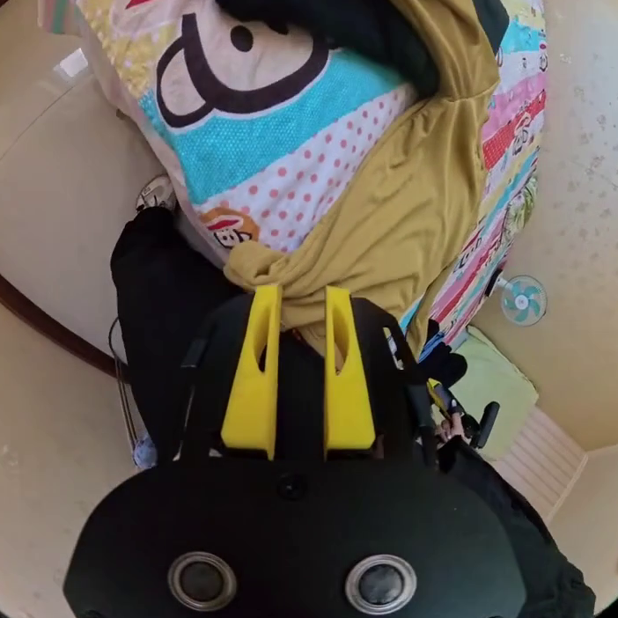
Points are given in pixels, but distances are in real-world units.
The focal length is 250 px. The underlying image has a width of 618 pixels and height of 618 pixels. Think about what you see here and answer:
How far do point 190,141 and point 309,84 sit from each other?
13.2 centimetres

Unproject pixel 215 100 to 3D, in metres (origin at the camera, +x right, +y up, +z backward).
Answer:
(-0.080, 0.177, -0.157)

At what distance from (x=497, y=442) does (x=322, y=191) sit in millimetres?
3067

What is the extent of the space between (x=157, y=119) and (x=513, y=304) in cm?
219.8

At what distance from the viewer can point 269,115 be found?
0.189m

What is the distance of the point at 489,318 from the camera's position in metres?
2.169

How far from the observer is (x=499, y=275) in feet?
5.477

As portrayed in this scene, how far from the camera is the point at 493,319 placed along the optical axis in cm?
212.7

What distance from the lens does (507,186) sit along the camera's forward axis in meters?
0.811

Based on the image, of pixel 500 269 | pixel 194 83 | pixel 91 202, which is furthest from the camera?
pixel 500 269

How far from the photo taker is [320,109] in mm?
211

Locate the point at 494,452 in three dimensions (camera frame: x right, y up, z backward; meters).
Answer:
(1.964, -1.551, -1.980)

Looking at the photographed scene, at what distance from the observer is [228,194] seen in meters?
0.233

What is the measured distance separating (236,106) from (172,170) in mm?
106

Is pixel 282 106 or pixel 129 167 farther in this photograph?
pixel 129 167

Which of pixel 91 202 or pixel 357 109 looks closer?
pixel 357 109

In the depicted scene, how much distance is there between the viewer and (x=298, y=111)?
0.200m

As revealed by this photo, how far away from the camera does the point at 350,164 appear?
0.919 feet

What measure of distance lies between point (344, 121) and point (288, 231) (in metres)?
0.150

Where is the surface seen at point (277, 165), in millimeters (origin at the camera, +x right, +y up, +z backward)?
(-32, 148, -231)

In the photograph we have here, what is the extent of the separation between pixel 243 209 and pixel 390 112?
248mm

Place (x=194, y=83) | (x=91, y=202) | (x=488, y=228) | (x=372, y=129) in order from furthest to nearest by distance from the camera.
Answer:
(x=488, y=228) → (x=91, y=202) → (x=372, y=129) → (x=194, y=83)

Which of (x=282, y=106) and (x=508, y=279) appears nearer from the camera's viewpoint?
(x=282, y=106)
